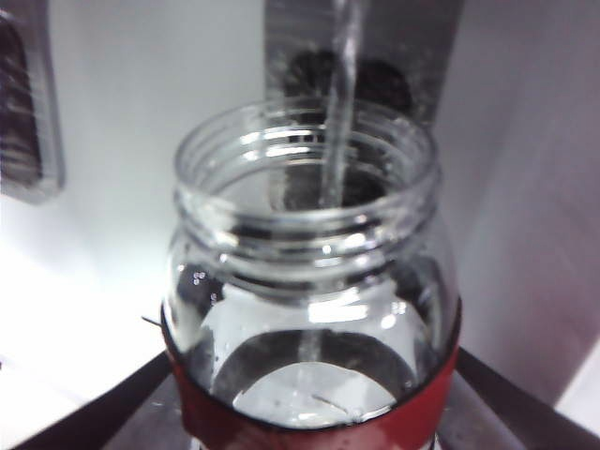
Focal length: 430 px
Measured in 3D, the distance from the spot at pixel (x=45, y=232) to the spot at pixel (x=7, y=45) is 12 centimeters.
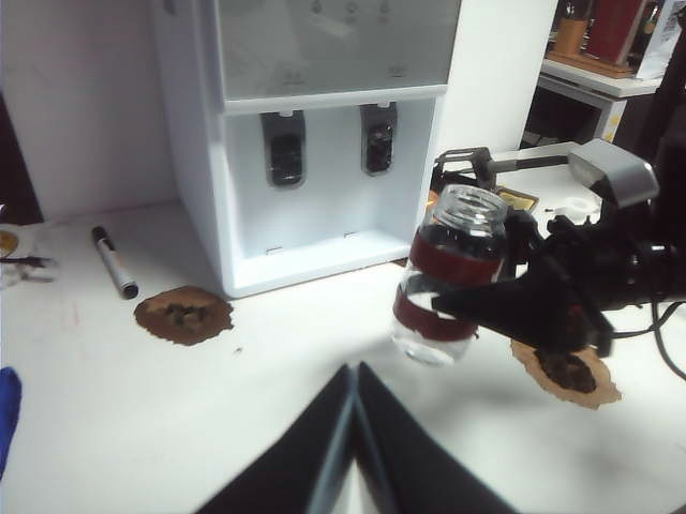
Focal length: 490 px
Measured in 3D, the distance from the dispenser seen at (x=323, y=102) to the bottle seen at (x=449, y=273) is 21 centimeters.
